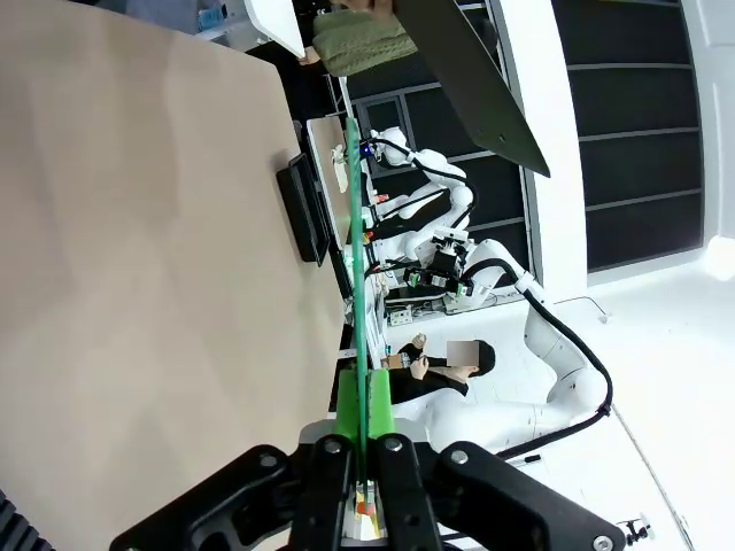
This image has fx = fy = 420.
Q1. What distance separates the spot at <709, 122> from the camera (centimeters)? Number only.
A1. 383.1

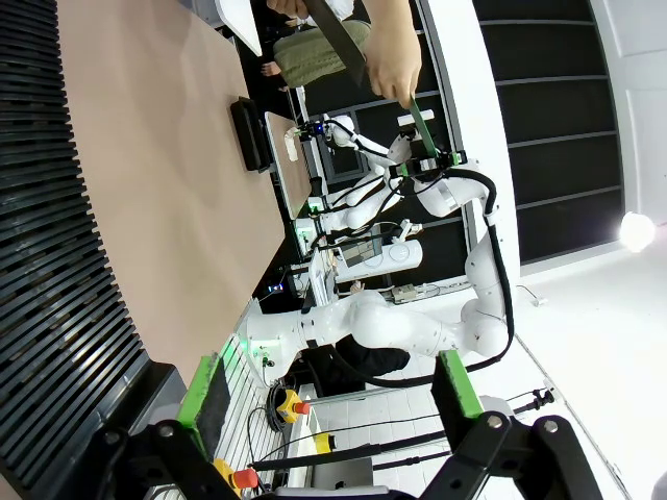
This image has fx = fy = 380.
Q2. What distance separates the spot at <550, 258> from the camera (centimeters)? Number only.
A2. 498.2

